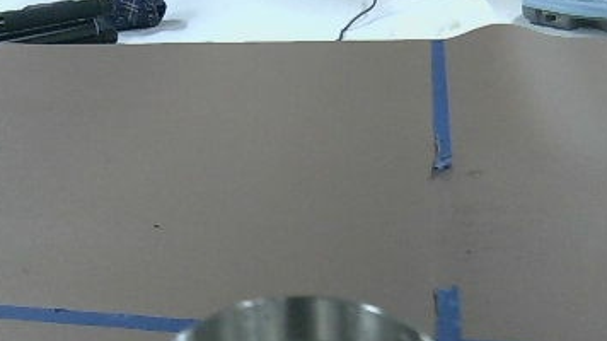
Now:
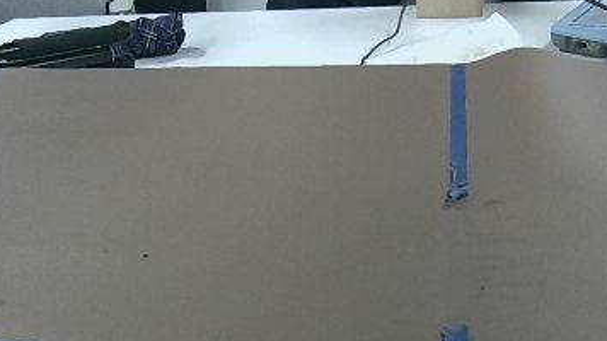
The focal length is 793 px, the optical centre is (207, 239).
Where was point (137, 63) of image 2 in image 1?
[120, 37]
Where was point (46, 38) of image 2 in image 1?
[30, 11]
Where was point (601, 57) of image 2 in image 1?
[569, 29]
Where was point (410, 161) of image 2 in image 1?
[398, 135]
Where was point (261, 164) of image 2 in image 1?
[258, 139]
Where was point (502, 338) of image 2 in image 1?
[489, 297]
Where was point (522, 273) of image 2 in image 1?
[505, 239]
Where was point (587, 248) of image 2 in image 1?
[563, 215]
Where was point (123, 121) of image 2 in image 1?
[121, 98]
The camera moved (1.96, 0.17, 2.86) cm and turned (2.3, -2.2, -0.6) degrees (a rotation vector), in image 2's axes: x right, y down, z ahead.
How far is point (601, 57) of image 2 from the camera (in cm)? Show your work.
Match in image 1: (569, 29)
Lens distortion: small
With the camera's turn undone = (569, 29) rotated by (-2.3, 2.2, 0.6) degrees = (605, 63)
Shift in y = 63 - 57 = 6 px, too small to triangulate
Estimated depth ≈ 92.7 cm
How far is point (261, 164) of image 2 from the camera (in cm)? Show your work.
Match in image 1: (258, 139)
Lens distortion: small
With the camera's turn undone = (258, 139) rotated by (-2.3, 2.2, 0.6) degrees = (289, 172)
Shift in x = 289 - 261 = 28 px
Pixels from centre = 289 - 207 = 82 px
Depth = (focal length · move right - pixels from centre · move ahead) / shift = (793 · 1.96 - 82 · 2.86) / 28 = (1554.28 - 234.52) / 28 = 1319.76 / 28 = 47.1 cm
